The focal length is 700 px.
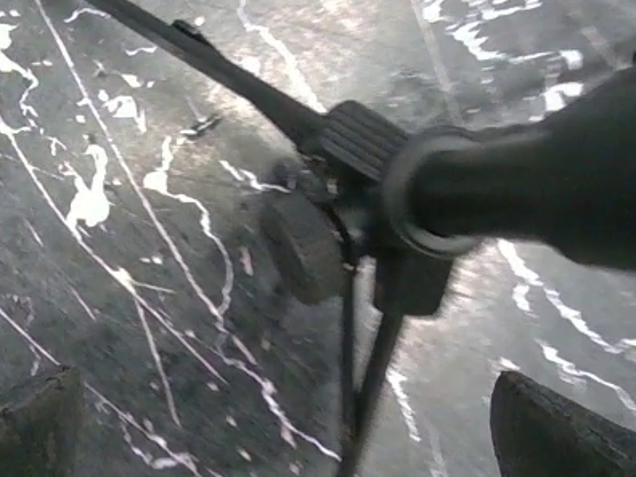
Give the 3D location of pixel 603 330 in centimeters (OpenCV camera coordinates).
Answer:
(8.6, 2.8, 21.1)

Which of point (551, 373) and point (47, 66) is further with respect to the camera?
point (551, 373)

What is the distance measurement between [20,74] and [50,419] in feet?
0.308

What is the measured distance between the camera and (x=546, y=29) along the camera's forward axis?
0.665ft

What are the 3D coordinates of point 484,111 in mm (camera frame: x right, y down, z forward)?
(46, -35, 200)

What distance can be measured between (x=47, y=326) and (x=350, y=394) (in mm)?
84

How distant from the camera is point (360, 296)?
0.195m

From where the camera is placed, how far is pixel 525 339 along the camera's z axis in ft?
0.675

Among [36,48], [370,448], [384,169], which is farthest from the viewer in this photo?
[370,448]

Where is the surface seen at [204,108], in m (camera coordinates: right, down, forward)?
(-0.030, -0.034, 0.185)

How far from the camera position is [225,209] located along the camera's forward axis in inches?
7.36

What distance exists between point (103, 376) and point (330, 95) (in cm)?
9.7

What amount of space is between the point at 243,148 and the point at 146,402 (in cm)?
7.3

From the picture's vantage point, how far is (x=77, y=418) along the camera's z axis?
14.2cm

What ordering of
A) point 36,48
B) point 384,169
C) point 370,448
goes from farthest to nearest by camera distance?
point 370,448, point 36,48, point 384,169

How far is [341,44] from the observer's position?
0.191m

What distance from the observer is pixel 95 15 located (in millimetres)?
179

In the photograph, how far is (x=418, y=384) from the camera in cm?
20.0

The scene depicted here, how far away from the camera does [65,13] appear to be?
0.581ft

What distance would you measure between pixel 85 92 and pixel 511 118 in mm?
116

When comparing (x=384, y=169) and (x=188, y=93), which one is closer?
(x=384, y=169)

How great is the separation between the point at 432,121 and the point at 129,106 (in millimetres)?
82

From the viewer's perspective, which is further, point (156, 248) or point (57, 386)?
point (156, 248)
